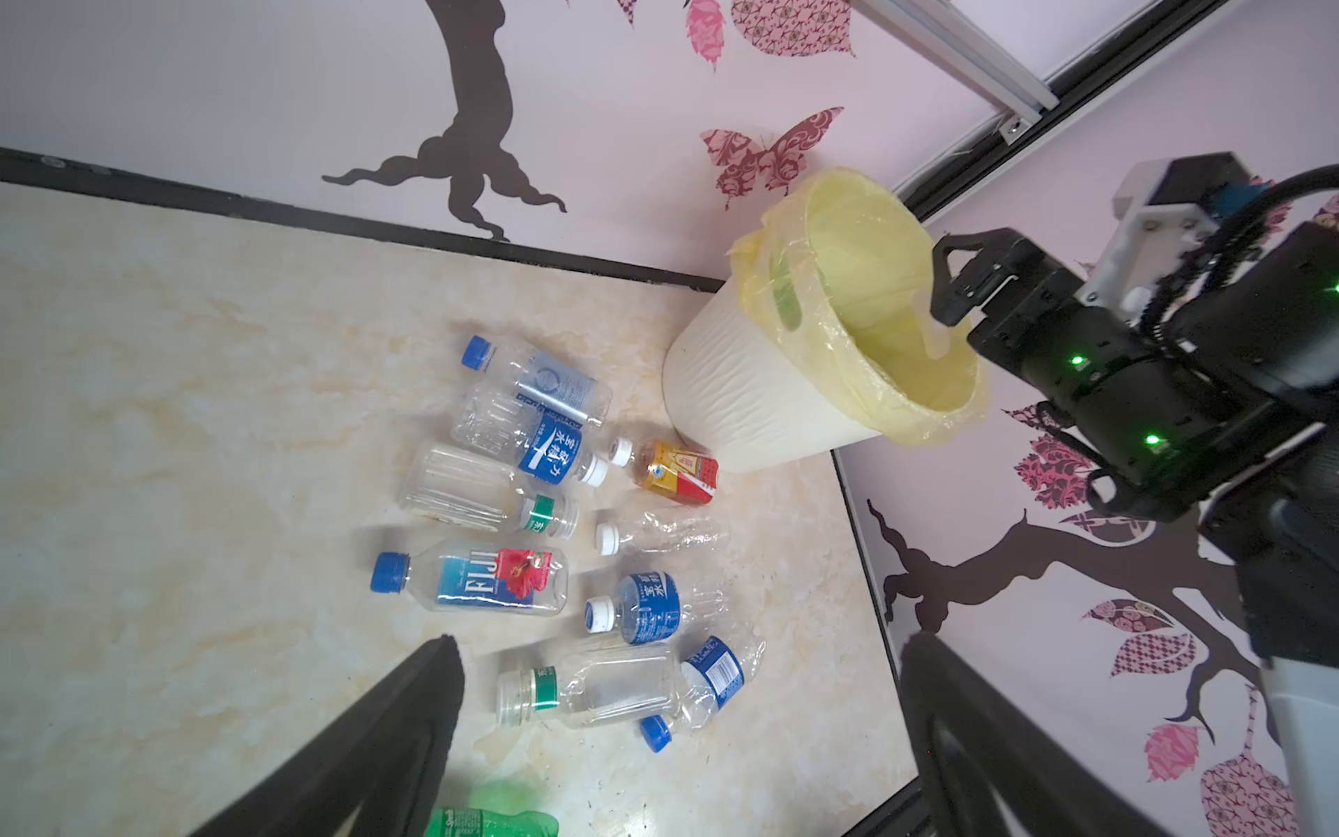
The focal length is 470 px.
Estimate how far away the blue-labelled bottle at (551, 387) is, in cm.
48.5
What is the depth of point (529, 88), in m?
0.462
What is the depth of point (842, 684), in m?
0.639
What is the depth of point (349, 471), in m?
0.431
